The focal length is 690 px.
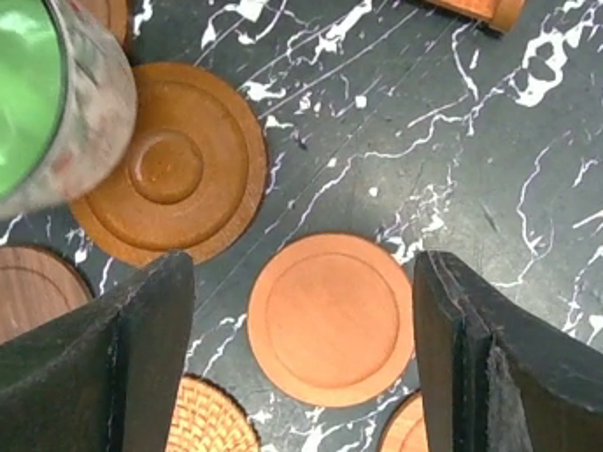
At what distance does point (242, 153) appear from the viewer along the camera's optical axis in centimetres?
36.2

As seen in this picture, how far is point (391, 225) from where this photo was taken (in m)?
0.364

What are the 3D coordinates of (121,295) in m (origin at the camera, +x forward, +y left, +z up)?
(0.115, 0.029, -0.011)

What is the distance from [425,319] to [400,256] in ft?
0.768

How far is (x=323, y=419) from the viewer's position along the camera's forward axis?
0.368 meters

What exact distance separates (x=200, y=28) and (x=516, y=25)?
0.171 meters

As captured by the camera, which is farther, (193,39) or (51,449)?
(193,39)

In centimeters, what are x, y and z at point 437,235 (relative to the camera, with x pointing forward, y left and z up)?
(36.2, -7.2, -0.5)

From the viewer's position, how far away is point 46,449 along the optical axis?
0.239 feet

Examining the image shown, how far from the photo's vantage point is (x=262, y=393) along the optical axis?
372 mm

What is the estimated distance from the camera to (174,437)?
0.371 meters

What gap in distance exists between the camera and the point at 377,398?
0.365 meters

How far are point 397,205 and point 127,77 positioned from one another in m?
0.152

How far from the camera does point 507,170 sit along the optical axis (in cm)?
35.8

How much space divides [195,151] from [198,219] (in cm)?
3.6

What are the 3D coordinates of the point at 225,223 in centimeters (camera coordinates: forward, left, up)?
(36.4, 3.9, 0.2)

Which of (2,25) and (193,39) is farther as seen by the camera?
(193,39)

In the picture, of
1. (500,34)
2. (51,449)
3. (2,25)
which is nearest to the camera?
(51,449)

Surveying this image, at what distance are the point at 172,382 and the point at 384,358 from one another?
24.0 cm

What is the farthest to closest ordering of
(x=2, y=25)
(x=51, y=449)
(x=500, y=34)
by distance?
1. (x=500, y=34)
2. (x=2, y=25)
3. (x=51, y=449)

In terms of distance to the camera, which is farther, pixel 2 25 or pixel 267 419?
pixel 267 419

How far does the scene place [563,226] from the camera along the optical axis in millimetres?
355

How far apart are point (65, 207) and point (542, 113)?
262 millimetres
